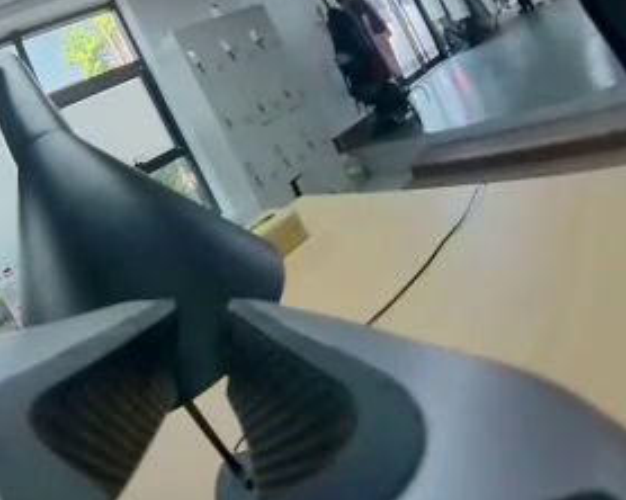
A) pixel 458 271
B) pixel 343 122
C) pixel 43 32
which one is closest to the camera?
pixel 458 271

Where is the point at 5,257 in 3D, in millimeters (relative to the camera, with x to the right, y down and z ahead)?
(-2156, 224, 1864)

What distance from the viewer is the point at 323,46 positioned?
3142 millimetres

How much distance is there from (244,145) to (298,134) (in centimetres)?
48.2

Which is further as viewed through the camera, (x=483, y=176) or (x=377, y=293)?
(x=483, y=176)

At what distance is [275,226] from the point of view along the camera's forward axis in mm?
828

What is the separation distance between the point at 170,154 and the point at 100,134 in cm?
62.0

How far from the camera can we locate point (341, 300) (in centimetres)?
62.2

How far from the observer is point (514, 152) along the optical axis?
2.005 metres

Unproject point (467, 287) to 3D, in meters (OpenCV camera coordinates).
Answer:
(0.222, 0.059, 0.520)

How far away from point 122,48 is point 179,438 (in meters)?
2.892

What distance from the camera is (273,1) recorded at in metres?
2.733

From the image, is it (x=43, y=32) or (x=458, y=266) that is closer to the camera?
(x=458, y=266)

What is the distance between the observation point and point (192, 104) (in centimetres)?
211.3

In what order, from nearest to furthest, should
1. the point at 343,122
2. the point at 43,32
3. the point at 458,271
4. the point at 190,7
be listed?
1. the point at 458,271
2. the point at 43,32
3. the point at 190,7
4. the point at 343,122

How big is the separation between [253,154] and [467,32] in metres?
4.645

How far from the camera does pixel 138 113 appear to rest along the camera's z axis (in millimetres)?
2356

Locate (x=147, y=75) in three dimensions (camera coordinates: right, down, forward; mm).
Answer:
(-1339, -1420, 2315)

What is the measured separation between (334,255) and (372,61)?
8.511 ft

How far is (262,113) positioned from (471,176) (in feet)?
4.829

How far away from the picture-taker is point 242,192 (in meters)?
2.372

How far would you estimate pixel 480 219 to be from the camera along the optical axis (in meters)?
0.644

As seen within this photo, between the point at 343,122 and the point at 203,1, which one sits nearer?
the point at 203,1
